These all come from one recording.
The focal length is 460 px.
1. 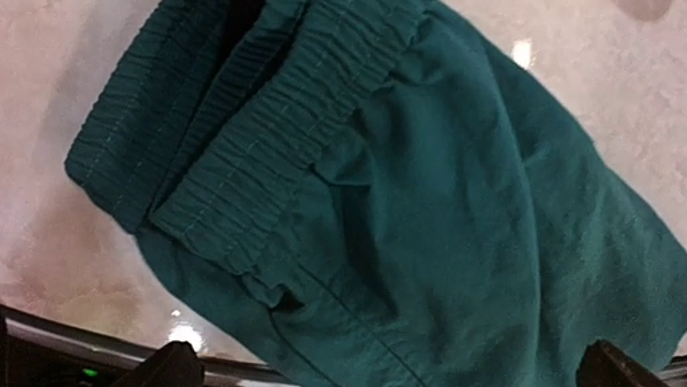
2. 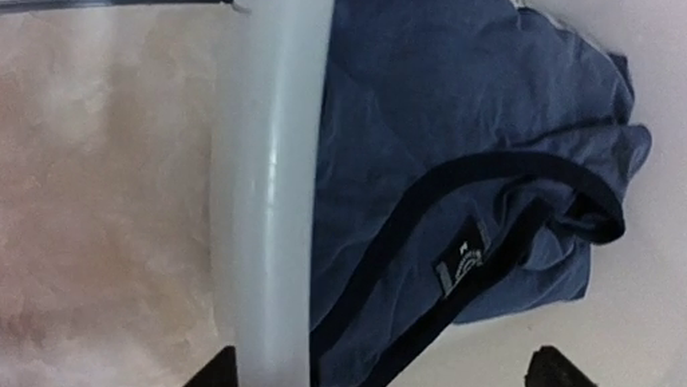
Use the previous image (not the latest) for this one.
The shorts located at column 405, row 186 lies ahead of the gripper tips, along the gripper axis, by 12.7 centimeters.
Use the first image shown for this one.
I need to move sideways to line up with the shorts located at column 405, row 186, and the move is 0.8 centimeters to the right.
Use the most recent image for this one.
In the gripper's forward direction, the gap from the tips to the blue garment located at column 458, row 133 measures 16.2 centimeters.
